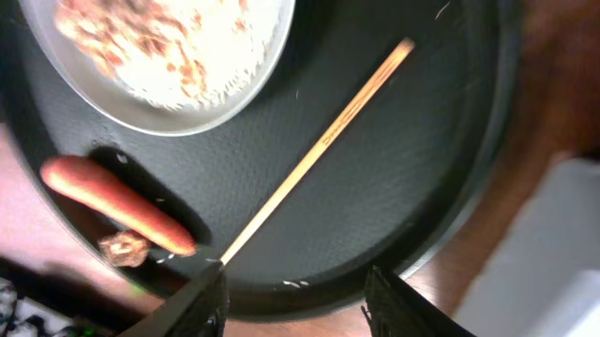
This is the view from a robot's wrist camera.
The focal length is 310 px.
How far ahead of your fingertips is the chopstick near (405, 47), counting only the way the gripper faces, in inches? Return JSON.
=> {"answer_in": 4.6}
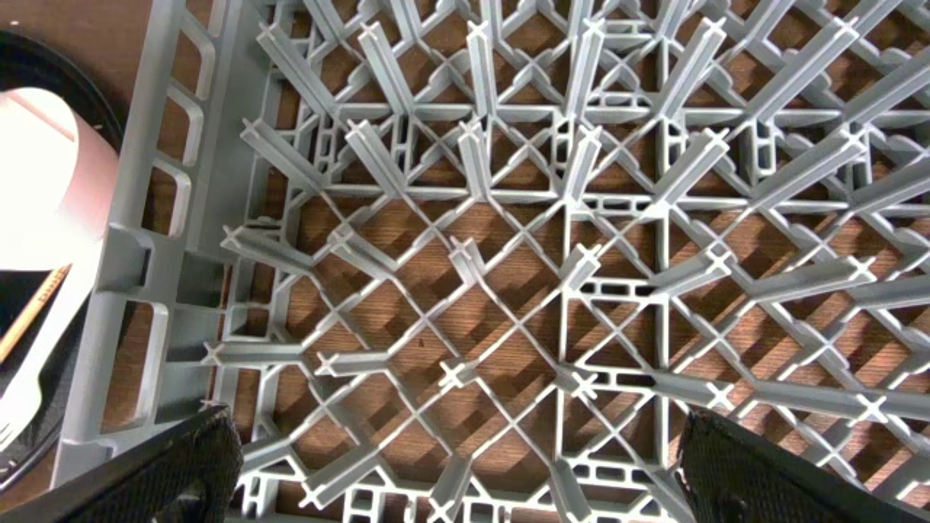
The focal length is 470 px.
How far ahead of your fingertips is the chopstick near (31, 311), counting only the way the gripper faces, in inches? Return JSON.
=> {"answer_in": 7.9}
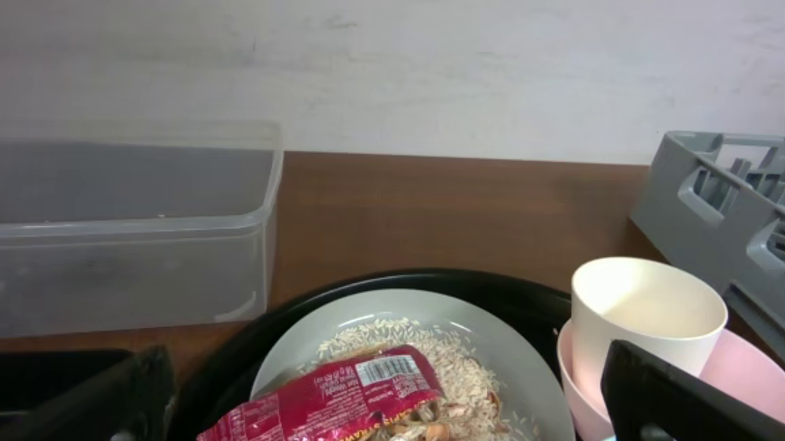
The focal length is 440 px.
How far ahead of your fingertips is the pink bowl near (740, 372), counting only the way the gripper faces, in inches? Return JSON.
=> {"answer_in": 4.7}
